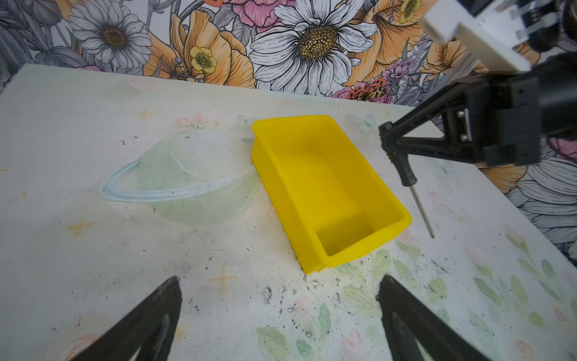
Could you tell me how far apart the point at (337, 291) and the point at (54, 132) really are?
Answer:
approximately 49.1 centimeters
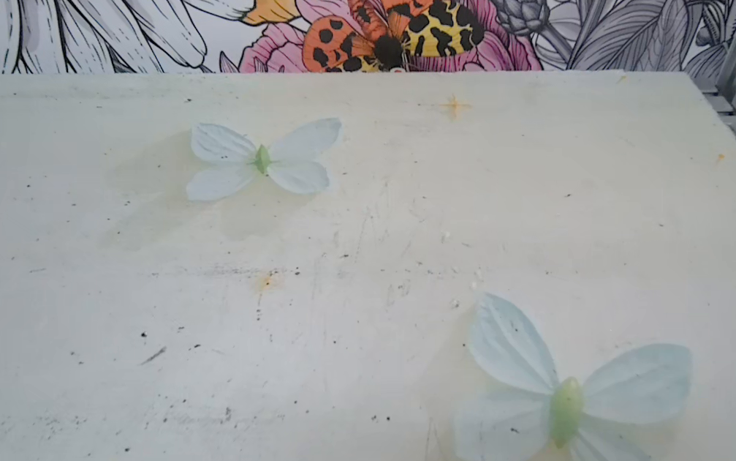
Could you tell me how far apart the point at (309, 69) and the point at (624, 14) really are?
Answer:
approximately 26.4 centimeters
